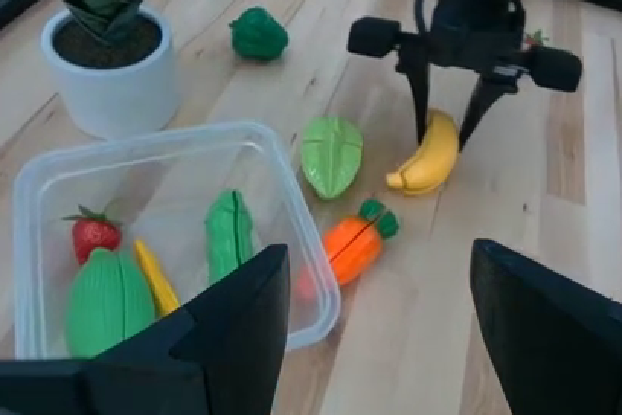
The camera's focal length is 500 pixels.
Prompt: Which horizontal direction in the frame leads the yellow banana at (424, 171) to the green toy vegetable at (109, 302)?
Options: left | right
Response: left

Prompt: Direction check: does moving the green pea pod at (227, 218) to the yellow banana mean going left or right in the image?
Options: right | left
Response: right

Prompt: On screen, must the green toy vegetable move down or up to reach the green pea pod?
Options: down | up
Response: up

